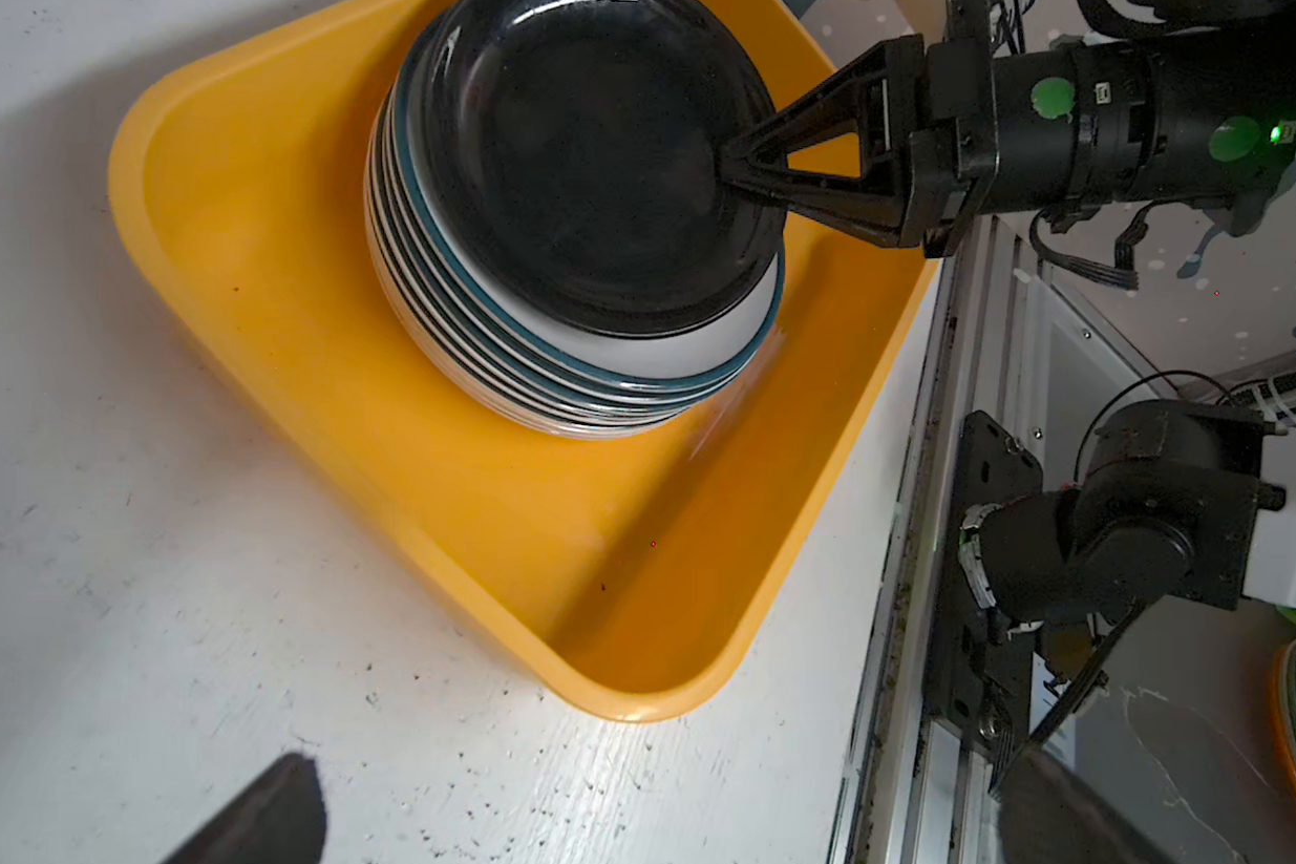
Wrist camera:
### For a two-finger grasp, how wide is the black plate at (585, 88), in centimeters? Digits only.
15.5

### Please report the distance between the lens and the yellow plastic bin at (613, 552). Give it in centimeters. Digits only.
30.8

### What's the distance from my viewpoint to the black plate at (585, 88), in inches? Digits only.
11.8

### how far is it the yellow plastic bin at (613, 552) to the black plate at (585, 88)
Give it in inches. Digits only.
7.3

